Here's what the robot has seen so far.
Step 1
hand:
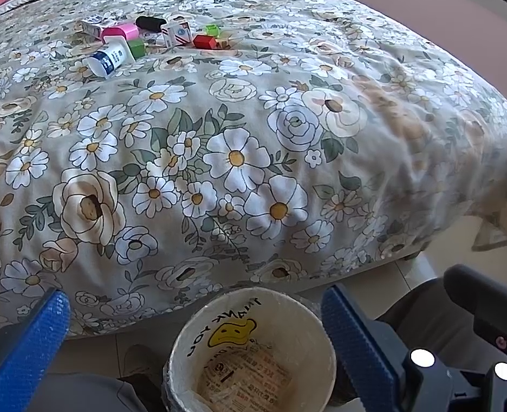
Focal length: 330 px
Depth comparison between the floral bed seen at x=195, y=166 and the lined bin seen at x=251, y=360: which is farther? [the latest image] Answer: The lined bin is farther.
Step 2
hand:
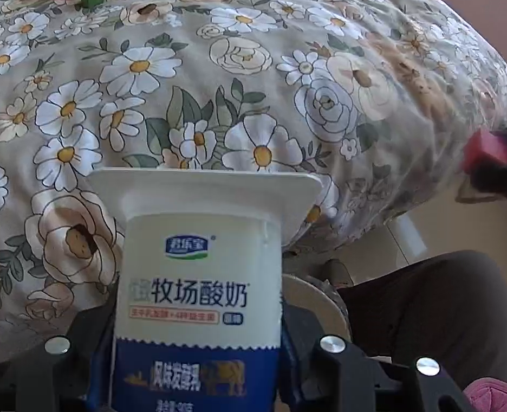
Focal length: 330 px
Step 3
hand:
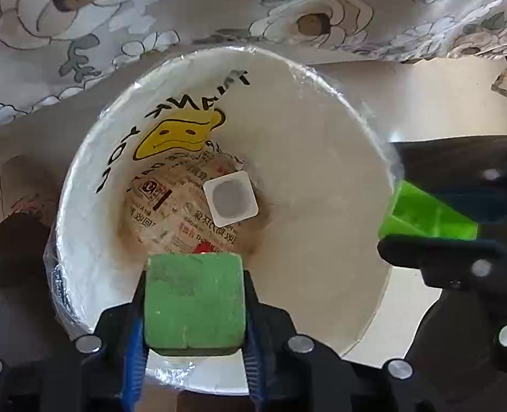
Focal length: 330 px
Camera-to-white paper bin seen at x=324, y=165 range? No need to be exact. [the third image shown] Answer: That's 30 cm.
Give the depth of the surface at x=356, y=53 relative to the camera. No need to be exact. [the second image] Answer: About 36 cm.
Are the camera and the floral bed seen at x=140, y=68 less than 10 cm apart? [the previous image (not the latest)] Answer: No.
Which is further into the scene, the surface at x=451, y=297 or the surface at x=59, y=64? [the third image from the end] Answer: The surface at x=59, y=64.
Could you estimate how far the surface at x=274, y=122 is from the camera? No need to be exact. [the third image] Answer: About 30 cm from the camera.
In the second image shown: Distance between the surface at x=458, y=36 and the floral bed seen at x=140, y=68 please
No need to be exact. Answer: Around 58 cm, point to point.
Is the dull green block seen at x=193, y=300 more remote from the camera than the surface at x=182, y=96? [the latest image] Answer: No.
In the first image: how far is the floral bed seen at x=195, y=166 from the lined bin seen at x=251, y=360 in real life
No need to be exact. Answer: ~52 cm
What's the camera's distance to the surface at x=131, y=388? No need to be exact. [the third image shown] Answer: Maybe 6 cm.
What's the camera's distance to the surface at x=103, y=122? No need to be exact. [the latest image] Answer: That's 18 cm.
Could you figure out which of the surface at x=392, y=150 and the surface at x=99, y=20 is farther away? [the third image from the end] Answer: The surface at x=99, y=20 is deeper.
